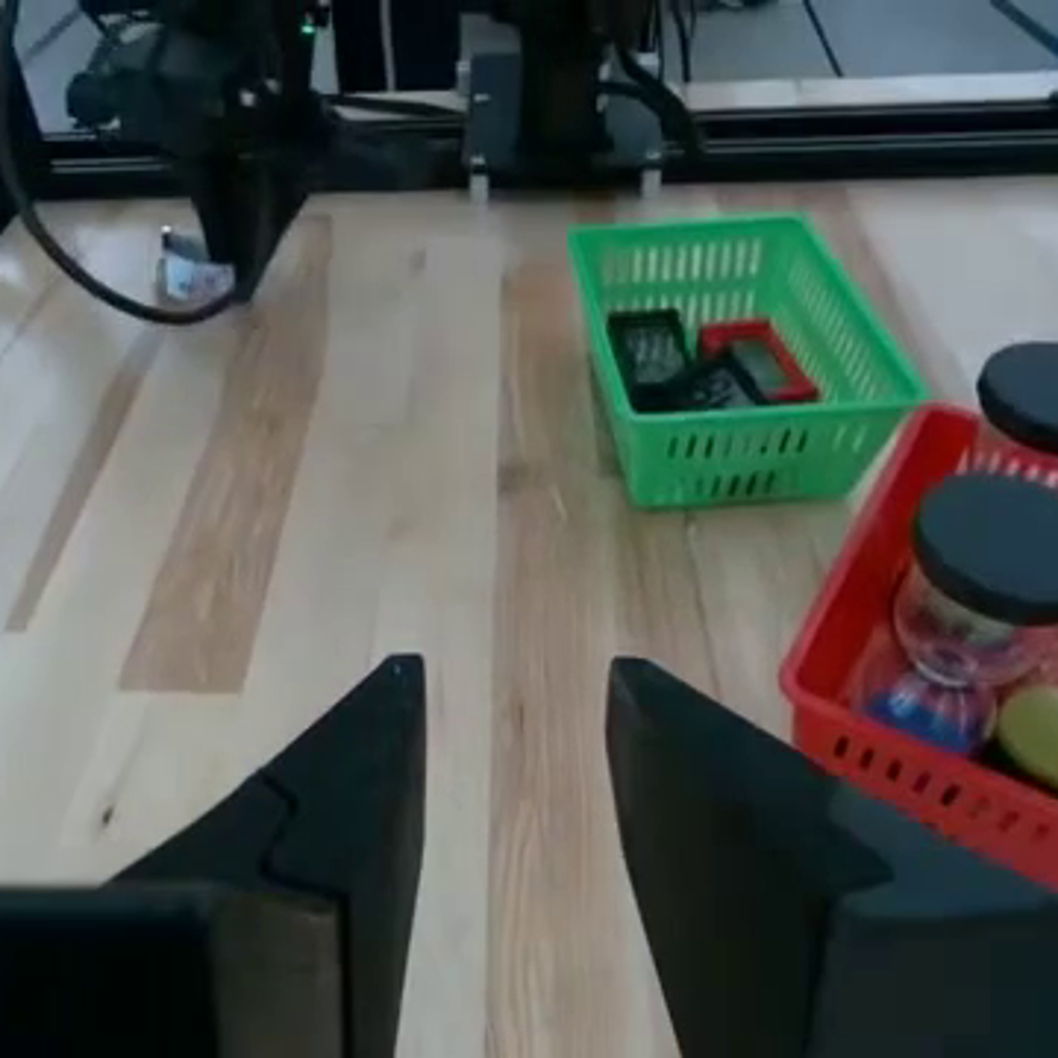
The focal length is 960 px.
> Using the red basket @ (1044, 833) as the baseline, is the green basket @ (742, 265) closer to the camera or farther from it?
farther
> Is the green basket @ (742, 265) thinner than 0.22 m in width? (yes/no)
yes
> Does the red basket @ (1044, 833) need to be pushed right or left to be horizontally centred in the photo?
left
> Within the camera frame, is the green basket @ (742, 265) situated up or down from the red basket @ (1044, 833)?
up
